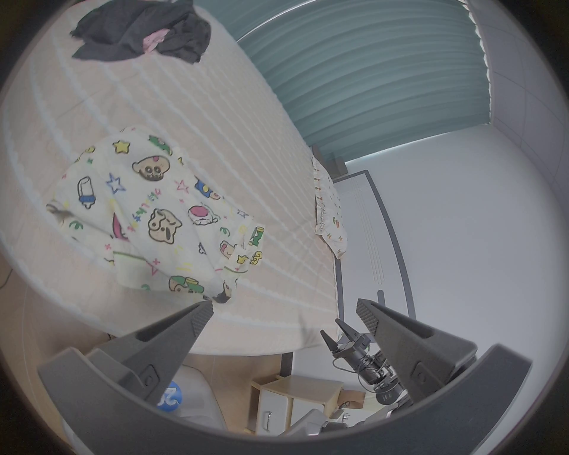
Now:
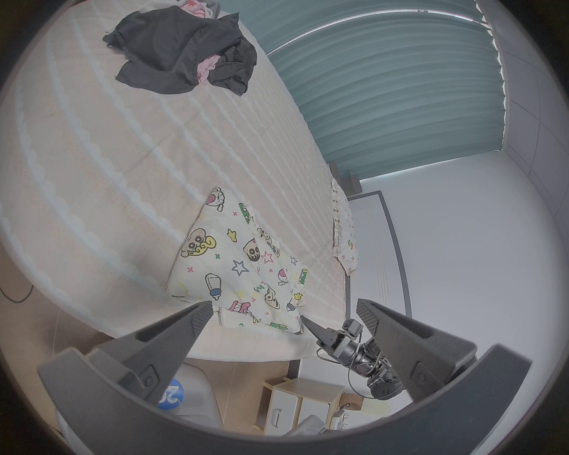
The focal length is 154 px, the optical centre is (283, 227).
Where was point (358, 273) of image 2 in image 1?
[348, 255]
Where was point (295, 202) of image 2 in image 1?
[256, 165]
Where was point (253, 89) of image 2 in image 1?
[211, 61]
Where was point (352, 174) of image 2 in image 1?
[336, 157]
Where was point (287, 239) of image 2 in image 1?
[242, 200]
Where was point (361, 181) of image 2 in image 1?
[346, 163]
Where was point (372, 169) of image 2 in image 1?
[357, 150]
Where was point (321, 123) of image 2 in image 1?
[299, 104]
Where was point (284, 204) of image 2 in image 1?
[240, 163]
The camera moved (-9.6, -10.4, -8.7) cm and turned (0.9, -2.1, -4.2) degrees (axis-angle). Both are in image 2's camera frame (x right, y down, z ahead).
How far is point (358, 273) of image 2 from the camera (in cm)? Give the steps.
In image 1: (348, 255)
Lens distortion: too large to triangulate
Estimated depth ≈ 112.0 cm
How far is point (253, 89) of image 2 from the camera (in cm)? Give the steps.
In image 1: (211, 61)
Lens distortion: too large to triangulate
Estimated depth ≈ 47.3 cm
